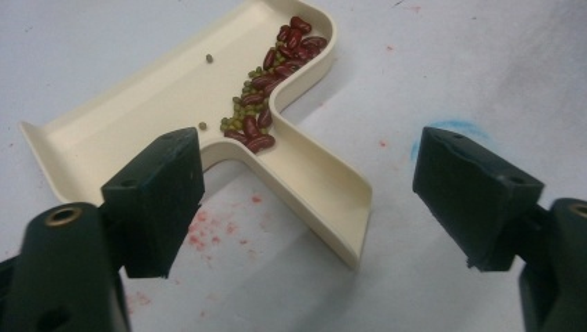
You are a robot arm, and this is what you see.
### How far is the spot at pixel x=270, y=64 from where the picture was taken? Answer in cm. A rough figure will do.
18 centimeters

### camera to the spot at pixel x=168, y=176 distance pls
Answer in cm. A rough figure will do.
8 centimeters

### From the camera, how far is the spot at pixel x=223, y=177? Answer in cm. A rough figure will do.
15 centimeters

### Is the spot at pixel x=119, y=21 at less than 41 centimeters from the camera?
yes

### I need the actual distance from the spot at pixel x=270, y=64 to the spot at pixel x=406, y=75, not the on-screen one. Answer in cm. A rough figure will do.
8 centimeters

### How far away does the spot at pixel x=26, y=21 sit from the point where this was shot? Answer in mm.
253 millimeters

